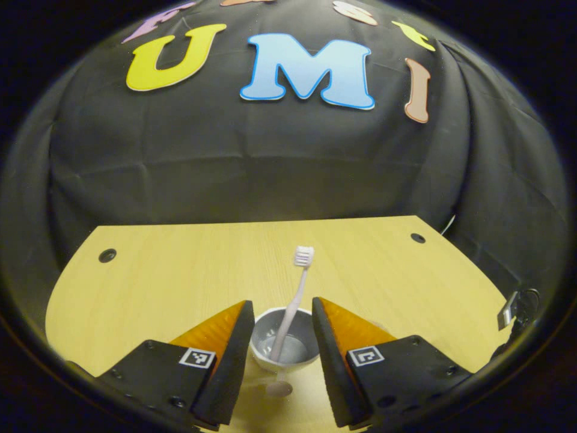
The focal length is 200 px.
How long would a straight line from point x=199, y=304 to the desktop located at x=175, y=276 be?
about 95 millimetres
How long would a straight line from point x=401, y=317 to point x=178, y=94 be?
about 809 millimetres
How long would a straight line from point x=205, y=216 to point x=365, y=201 be?
about 561 millimetres
How long would a straight line from point x=250, y=184 to point x=339, y=106 be?
about 381 millimetres
Is the desktop located at x=175, y=276 at a shallower depth than point x=365, y=201?
yes
What's the distance from my viewpoint to point x=199, y=304?
about 278 millimetres
Which object has the greater depth, point x=178, y=94 or point x=401, y=317?
point x=178, y=94
does point x=205, y=216 sit further than 1100 millimetres away from the lens
no
